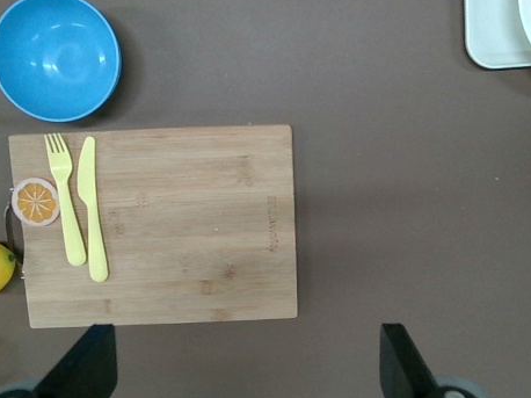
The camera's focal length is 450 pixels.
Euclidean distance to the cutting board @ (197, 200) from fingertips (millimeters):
379
